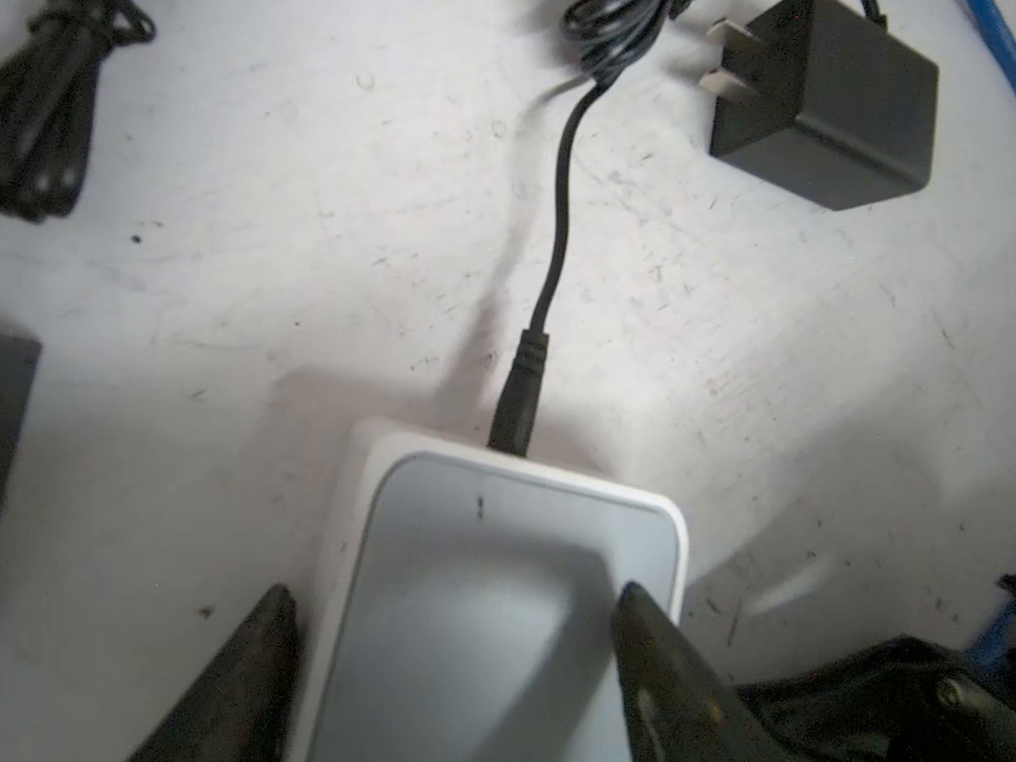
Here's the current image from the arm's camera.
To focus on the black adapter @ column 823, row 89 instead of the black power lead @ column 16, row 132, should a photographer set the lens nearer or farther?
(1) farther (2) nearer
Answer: (1) farther
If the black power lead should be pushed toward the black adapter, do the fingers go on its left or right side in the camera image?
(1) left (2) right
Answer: (1) left
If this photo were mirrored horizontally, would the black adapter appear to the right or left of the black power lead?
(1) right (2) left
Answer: (2) left
